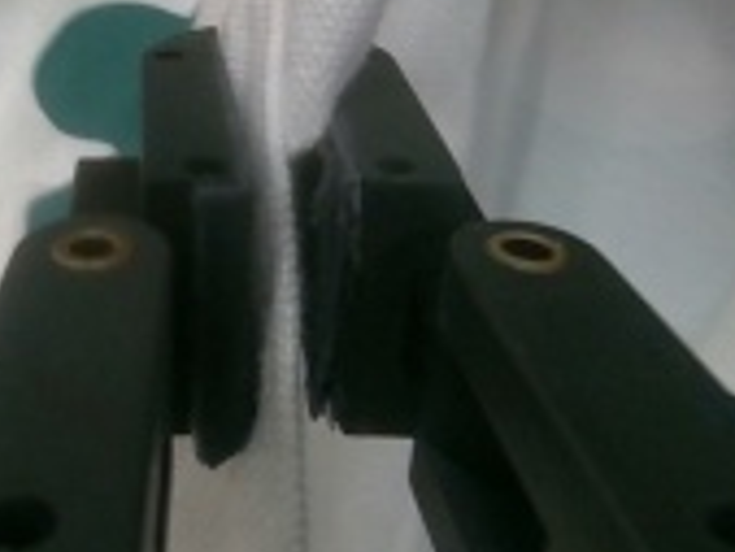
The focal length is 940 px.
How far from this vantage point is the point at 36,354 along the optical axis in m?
0.065

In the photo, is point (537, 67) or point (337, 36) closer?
point (337, 36)

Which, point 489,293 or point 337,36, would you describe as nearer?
point 489,293

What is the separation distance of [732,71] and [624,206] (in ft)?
0.186

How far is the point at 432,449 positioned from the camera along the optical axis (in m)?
0.089

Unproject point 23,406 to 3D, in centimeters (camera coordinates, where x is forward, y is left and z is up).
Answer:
(6.0, 2.3, -0.9)

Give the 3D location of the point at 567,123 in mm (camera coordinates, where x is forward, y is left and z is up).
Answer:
(261, -51, 41)

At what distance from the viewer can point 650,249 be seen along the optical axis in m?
0.247

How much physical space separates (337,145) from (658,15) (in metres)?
0.215

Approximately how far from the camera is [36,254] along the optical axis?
0.251 feet

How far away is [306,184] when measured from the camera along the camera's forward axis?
3.81 inches

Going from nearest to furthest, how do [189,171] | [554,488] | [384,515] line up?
[554,488] → [189,171] → [384,515]

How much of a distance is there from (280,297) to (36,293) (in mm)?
28

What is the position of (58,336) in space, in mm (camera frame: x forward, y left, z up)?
(67, 23, -5)

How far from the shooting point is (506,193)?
24.8cm

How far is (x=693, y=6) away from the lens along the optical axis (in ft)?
0.929

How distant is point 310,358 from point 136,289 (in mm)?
25

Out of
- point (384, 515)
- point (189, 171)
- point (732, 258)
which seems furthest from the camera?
point (732, 258)

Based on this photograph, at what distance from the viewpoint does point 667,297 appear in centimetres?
24.1

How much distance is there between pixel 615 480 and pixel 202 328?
0.137ft

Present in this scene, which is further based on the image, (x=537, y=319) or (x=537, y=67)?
(x=537, y=67)

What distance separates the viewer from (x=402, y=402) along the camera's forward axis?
95 mm
